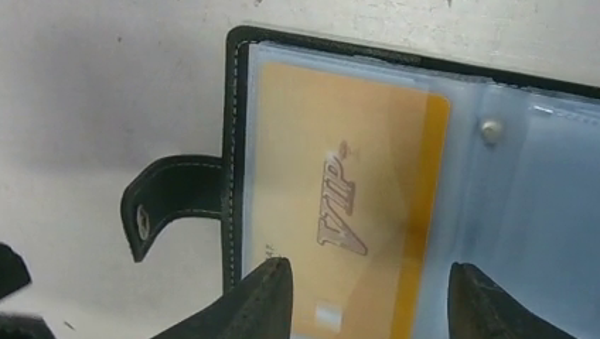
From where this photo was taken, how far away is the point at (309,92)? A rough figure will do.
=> The point at (309,92) sits about 17 centimeters away.
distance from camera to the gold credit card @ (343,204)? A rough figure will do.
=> About 18 centimeters.
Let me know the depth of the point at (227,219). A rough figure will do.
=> Somewhere near 20 centimeters.
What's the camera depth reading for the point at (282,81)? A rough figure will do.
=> 18 centimeters or so.
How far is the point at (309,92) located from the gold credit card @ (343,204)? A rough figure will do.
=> ~3 centimeters
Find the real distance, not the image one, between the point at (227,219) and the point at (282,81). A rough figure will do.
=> About 5 centimeters.
